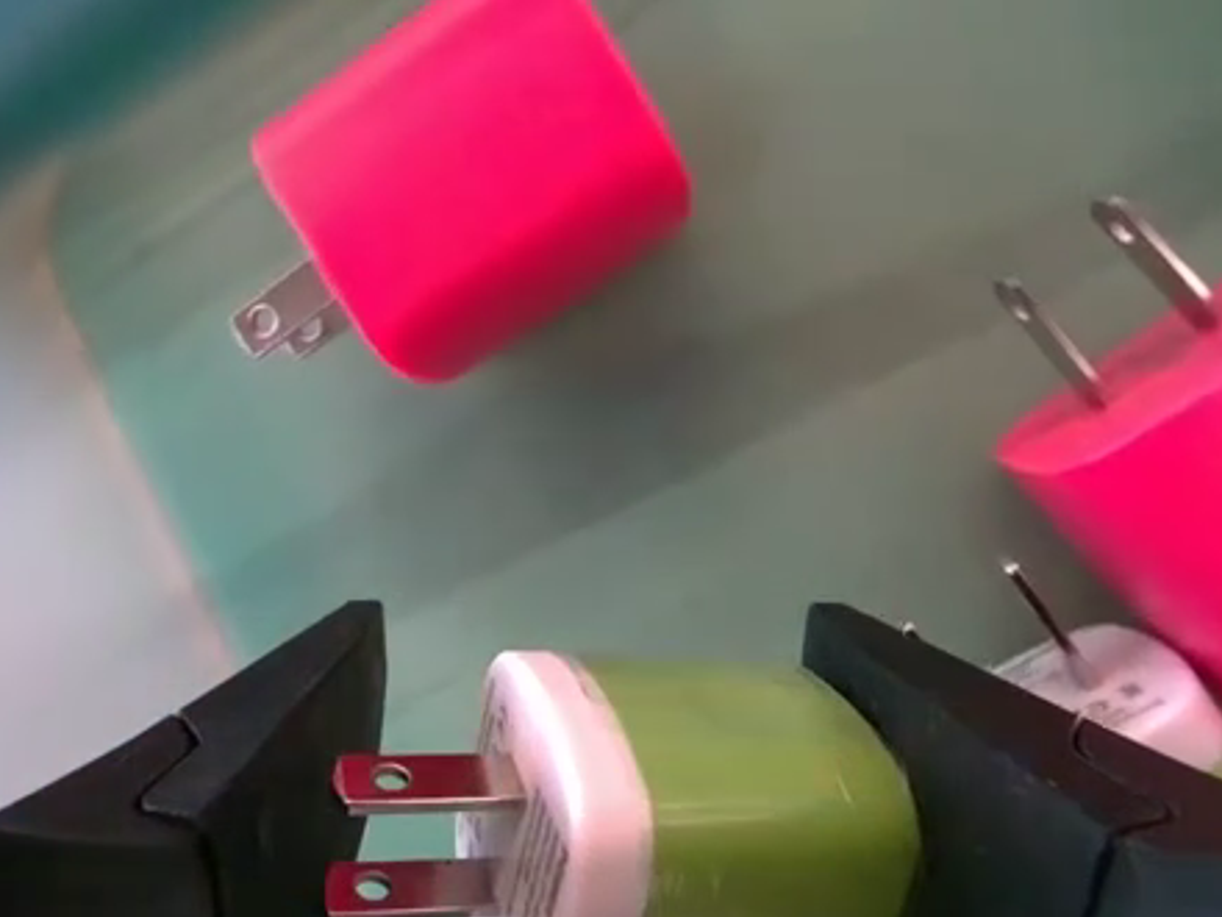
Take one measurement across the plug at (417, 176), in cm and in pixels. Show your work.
True size ≈ 3.6 cm
Endpoints: (344, 66), (521, 332)
Size in the image = √((521 - 344)² + (332 - 66)²) = 320 px
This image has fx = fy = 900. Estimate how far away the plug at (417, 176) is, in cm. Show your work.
Depth = focal length · true size / size in the image = 900 · 3.6 / 320 = 10.1 cm
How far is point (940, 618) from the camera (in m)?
0.12
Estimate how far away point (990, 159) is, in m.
0.12
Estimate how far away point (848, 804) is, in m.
0.08
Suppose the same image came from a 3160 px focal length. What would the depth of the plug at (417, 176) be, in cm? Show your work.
Depth = focal length · true size / size in the image = 3160 · 3.6 / 320 = 35.5 cm
